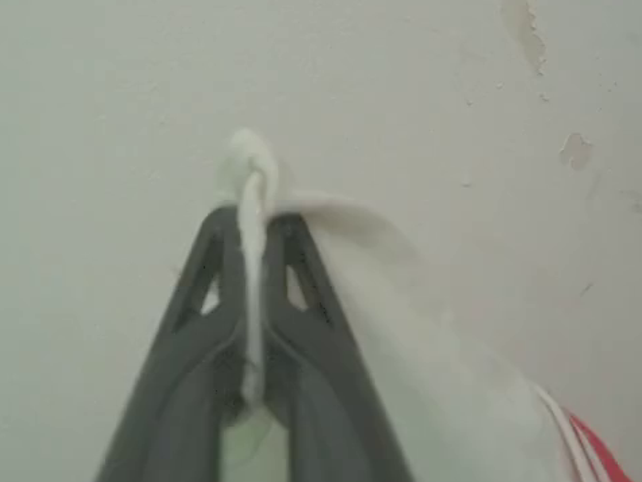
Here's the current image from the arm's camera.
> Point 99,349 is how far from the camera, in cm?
I'd say 23.5 cm.
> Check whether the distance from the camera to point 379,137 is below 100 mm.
no
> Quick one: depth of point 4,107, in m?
About 0.213 m from the camera.
